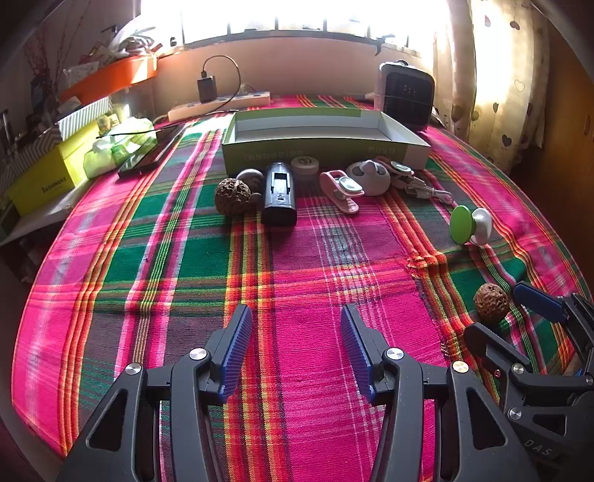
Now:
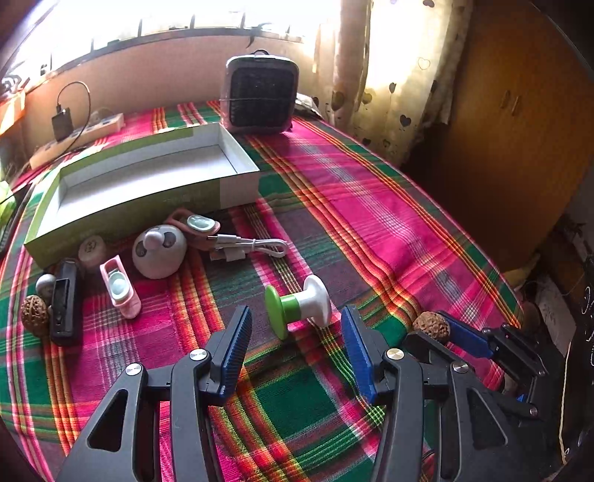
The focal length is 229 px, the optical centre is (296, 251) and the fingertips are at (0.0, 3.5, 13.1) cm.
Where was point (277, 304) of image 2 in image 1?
[468, 216]
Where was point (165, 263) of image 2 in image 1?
[377, 185]
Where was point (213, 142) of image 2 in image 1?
[373, 126]
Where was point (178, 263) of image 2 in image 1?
[386, 188]
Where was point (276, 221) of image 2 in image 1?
[439, 184]
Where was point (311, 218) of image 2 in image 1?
[460, 189]
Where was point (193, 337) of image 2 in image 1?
[404, 233]
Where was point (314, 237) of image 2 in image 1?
[465, 200]
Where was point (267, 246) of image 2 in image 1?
[442, 195]
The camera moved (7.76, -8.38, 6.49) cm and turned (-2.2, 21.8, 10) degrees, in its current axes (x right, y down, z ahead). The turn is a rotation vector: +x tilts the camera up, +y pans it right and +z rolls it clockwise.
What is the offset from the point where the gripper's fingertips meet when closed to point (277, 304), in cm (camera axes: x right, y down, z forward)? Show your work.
Same point in image 1: (468, 216)
Lens distortion: too large to triangulate
Depth ≈ 11.9 cm
Right of the camera = (x − centre x) × depth / focal length = (277 − 296) × 11.9 / 229 = -1.0 cm
Down from the camera = (y − centre y) × depth / focal length = (304 − 251) × 11.9 / 229 = 2.8 cm
From the fingertips = (right, down, depth) − fingertips = (-1.0, 2.8, 11.9) − (0.0, 3.5, 13.1) = (-1.0, -0.7, -1.2) cm
Between the fingers? yes
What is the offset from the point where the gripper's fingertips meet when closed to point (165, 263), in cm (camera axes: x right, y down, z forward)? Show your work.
Same point in image 1: (377, 185)
Lens distortion: too large to triangulate
Depth ≈ 14.2 cm
Right of the camera ≈ -9.3 cm
Down from the camera ≈ 0.8 cm
From the fingertips = (right, down, depth) − fingertips = (-9.3, 0.8, 14.2) − (0.0, 3.5, 13.1) = (-9.3, -2.7, 1.1) cm
Between the fingers? no
